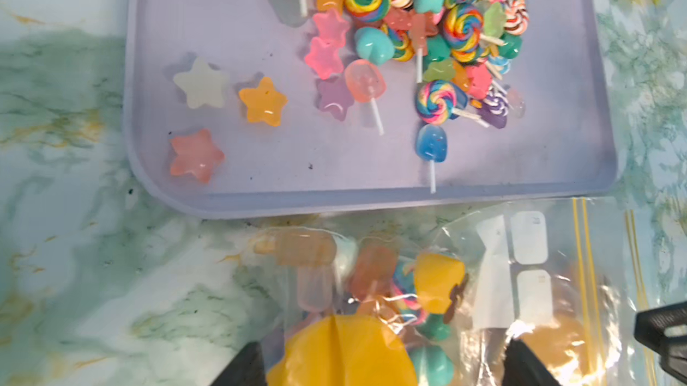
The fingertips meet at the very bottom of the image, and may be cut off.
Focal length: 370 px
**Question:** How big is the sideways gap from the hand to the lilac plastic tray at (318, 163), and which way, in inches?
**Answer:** left: 1.2

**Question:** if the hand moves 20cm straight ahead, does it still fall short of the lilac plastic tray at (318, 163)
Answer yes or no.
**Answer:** no

